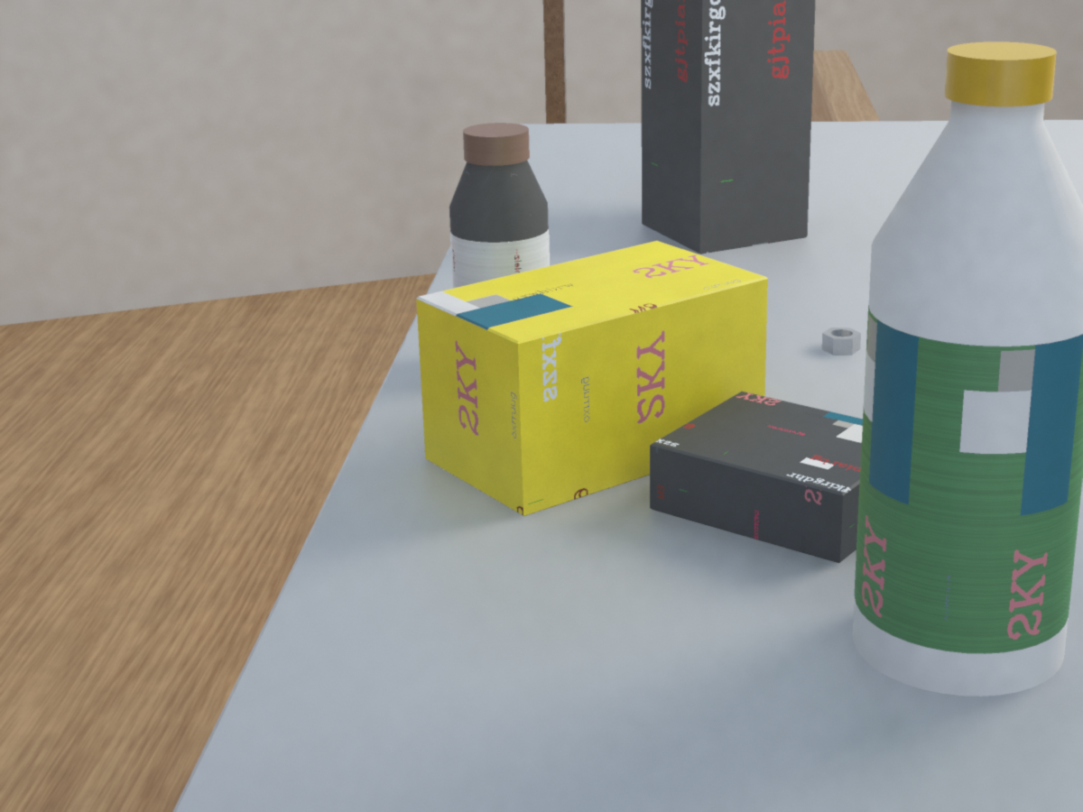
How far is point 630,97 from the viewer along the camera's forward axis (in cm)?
362.1

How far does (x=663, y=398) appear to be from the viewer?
2.183ft

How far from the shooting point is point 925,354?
18.90 inches

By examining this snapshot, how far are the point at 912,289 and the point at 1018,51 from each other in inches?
2.87

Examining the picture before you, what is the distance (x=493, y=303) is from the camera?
657mm

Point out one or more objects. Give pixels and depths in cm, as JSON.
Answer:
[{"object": "nut", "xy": [841, 341], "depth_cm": 79.6}]

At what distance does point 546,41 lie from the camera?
2686 millimetres

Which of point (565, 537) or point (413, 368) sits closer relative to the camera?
point (565, 537)

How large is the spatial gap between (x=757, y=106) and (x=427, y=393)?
0.356m

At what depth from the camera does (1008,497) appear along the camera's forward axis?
19.21 inches

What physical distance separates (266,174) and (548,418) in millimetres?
2891

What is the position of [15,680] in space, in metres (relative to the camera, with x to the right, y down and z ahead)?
(-0.651, 0.340, 2.060)

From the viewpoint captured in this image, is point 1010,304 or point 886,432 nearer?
point 1010,304

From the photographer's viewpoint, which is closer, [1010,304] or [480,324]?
[1010,304]

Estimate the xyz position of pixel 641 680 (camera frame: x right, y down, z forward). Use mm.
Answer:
(32, 87, 526)

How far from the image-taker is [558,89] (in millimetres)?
2713

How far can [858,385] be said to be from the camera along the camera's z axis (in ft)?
2.497

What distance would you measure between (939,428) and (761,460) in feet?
0.445
